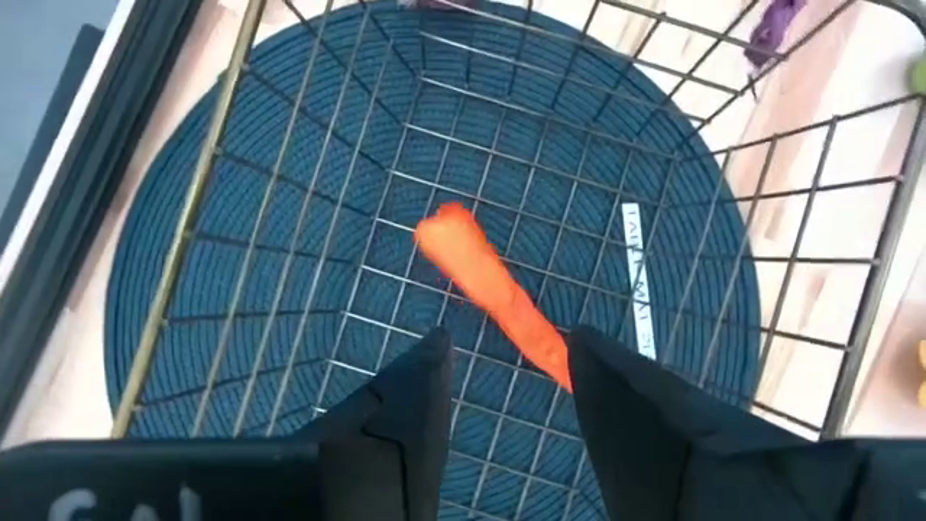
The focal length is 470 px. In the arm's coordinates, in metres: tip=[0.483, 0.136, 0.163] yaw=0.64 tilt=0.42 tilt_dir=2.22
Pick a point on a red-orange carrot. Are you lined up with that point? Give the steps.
Red-orange carrot: pixel (492, 291)
Spot straight below the gripper: (489, 319)
Error right in the picture ≈ 0.002 m
Error up in the picture ≈ 0.015 m
Picture right, in the arm's axes = (cos(yaw), sin(yaw)) = (cos(0.64), sin(0.64)) = (0.802, 0.597)
Picture up, in the arm's axes = (-sin(yaw), cos(yaw)) = (-0.597, 0.802)
Move = error right × picture right + error up × picture up = 0.002 × (0.802, 0.597) + 0.015 × (-0.597, 0.802) = (-0.007, 0.013) m
Goal = tip + move = (0.483, 0.136) + (-0.007, 0.013) = (0.476, 0.149) m
Length of the move = √((-0.007)² + 0.013²) = 0.015 m
Lined up (within 0.02 m)? 0.015 < 0.02, so yes
